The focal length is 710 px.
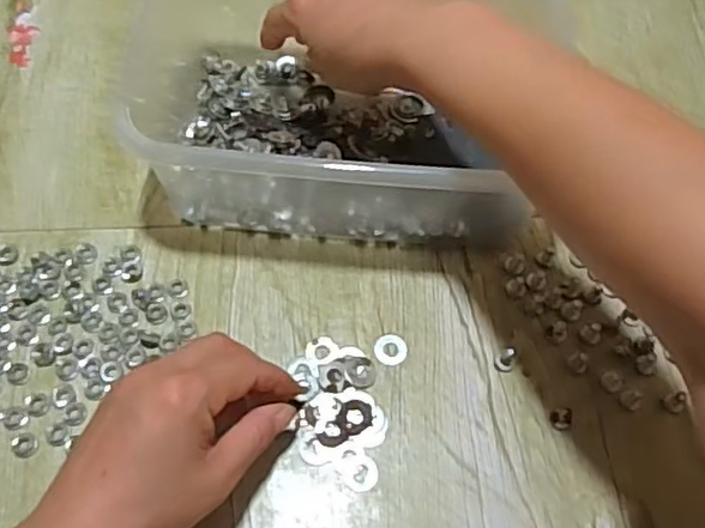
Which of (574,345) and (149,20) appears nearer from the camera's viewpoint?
(574,345)

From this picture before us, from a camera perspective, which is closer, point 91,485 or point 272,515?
point 91,485

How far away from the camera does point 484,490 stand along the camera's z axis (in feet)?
1.210

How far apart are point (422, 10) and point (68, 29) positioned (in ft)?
0.966

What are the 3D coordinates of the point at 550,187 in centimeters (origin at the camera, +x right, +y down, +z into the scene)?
(8.0, -3.1, 28.7)

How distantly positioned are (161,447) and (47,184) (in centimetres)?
23.1

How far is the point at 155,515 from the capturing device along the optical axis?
29.6 cm

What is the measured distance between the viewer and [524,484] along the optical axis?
0.371 m

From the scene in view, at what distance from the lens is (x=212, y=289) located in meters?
0.419

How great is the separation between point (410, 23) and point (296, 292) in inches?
6.50

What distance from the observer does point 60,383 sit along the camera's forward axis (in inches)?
15.21

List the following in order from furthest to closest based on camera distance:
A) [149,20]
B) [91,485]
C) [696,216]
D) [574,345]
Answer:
1. [149,20]
2. [574,345]
3. [91,485]
4. [696,216]

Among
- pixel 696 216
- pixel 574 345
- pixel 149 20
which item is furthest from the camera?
pixel 149 20

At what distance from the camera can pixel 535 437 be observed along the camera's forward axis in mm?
383

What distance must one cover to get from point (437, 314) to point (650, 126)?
17.8 centimetres

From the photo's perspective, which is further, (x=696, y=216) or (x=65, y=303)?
(x=65, y=303)

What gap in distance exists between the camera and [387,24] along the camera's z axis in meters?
0.351

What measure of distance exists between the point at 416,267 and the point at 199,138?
0.161 metres

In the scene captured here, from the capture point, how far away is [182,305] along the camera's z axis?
0.413m

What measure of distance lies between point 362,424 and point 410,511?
51mm

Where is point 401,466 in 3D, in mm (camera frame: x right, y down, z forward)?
(26, 107, 373)

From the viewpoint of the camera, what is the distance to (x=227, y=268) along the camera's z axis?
427 millimetres

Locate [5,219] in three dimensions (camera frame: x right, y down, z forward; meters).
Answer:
(-0.211, -0.027, 0.437)
